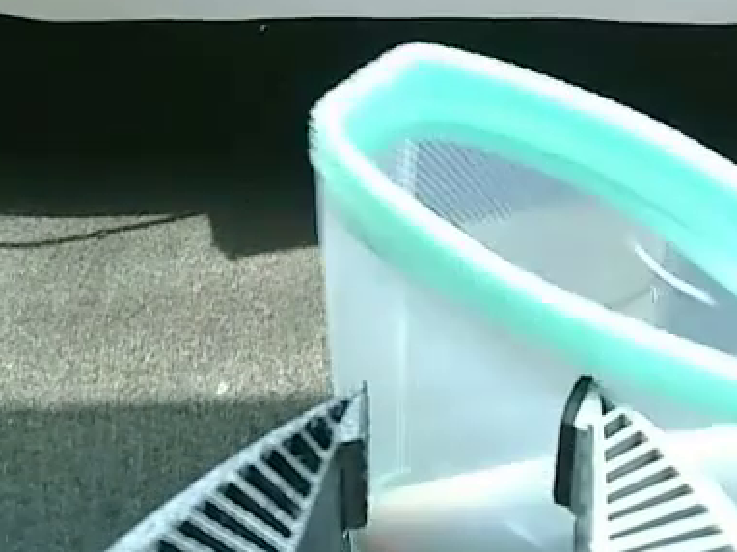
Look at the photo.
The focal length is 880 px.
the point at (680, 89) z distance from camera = 39 cm
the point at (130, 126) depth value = 36 cm
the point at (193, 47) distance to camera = 38 cm
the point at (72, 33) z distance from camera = 38 cm
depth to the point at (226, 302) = 33 cm
